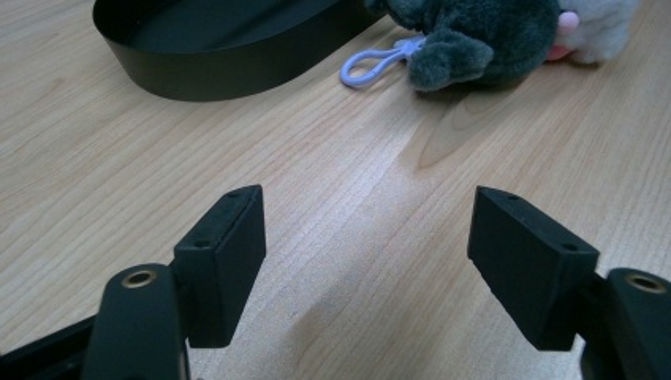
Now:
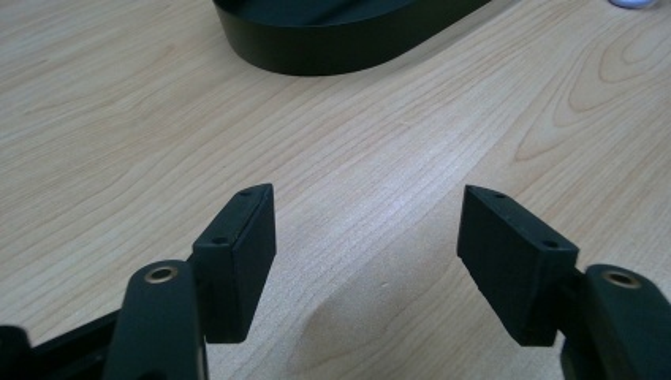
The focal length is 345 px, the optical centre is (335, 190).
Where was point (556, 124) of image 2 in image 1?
[454, 128]
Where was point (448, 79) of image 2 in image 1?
[353, 93]
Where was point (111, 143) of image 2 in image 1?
out of view
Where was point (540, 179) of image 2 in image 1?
[442, 184]
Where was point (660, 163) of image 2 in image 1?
[545, 157]
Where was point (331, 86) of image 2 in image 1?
[236, 109]
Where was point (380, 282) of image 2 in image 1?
[292, 313]
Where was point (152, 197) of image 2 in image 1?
[38, 253]
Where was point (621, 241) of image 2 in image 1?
hidden
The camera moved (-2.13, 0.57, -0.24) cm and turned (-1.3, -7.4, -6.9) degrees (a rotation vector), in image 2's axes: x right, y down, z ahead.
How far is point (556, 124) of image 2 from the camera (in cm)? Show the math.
Same point in image 1: (454, 128)
Lens distortion: small
Without the rotation = (454, 128) rotated by (1.3, 7.4, 6.9) degrees = (515, 135)
Shift in x = 515 − 556 = -41 px
Pixels from centre = 515 − 335 = 180 px
Depth = (focal length × move right − pixels from centre × move ahead) ÷ shift = (345 × (-2.13) − 180 × (-0.24)) ÷ (-41) = (-734.85 − (-43.2)) ÷ (-41) = -691.65 ÷ (-41) = 16.9 cm
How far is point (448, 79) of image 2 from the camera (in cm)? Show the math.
Same point in image 1: (353, 93)
Lens distortion: small
Without the rotation = (353, 93) rotated by (1.3, 7.4, 6.9) degrees = (411, 88)
Shift in x = 411 − 448 = -37 px
Pixels from centre = 411 − 335 = 76 px
Depth = (focal length × move right − pixels from centre × move ahead) ÷ shift = (345 × (-2.13) − 76 × (-0.24)) ÷ (-37) = (-734.85 − (-18.24)) ÷ (-37) = -716.61 ÷ (-37) = 19.4 cm
